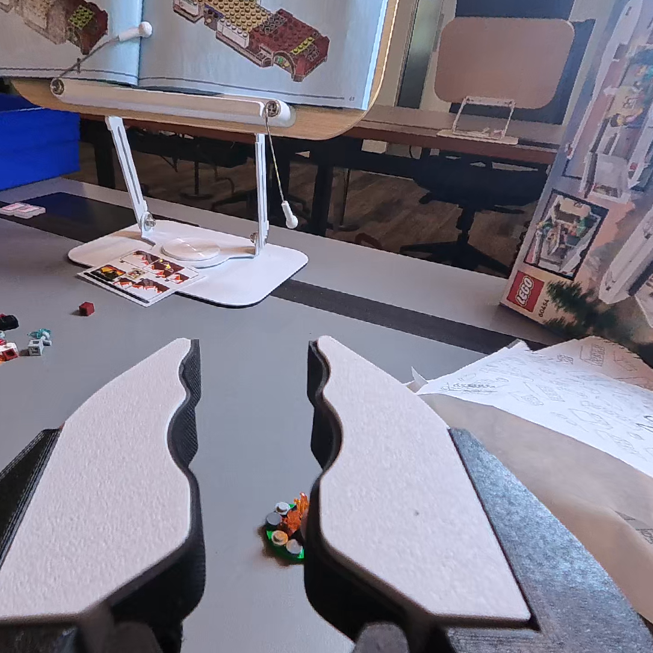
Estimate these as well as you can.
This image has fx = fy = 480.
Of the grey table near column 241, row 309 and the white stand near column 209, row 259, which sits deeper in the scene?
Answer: the white stand
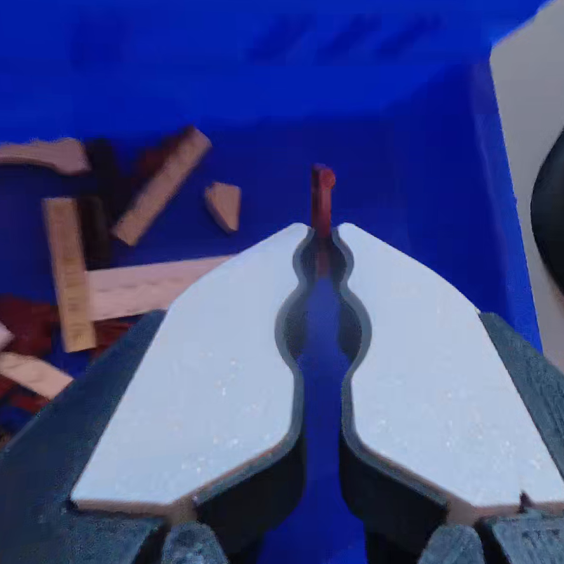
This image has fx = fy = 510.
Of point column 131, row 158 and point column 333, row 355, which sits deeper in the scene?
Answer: point column 333, row 355
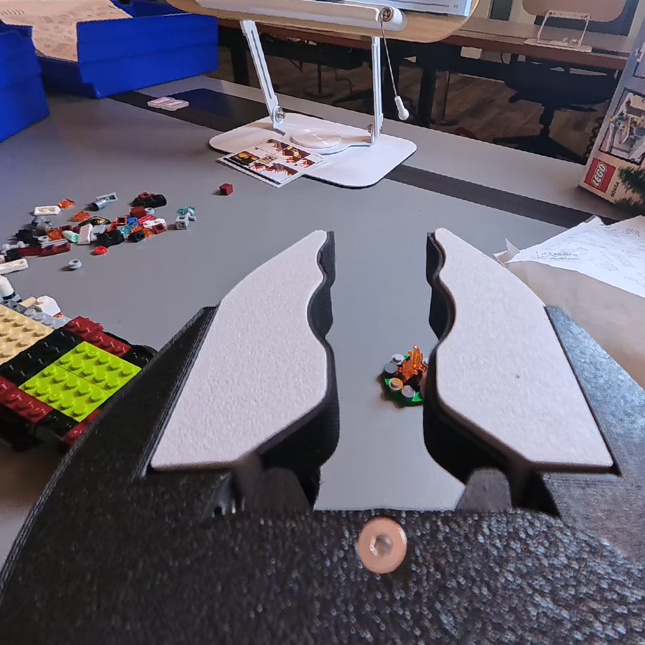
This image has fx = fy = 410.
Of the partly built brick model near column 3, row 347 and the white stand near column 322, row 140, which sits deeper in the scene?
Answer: the white stand
